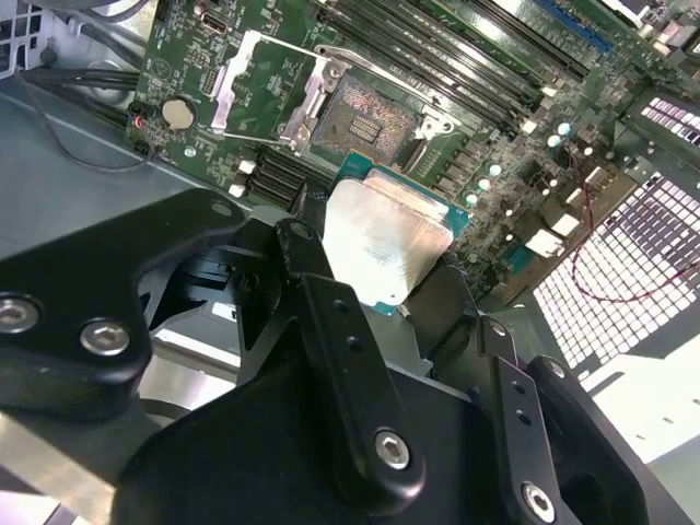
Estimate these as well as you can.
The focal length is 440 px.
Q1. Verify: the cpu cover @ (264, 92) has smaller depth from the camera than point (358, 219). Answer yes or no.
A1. no

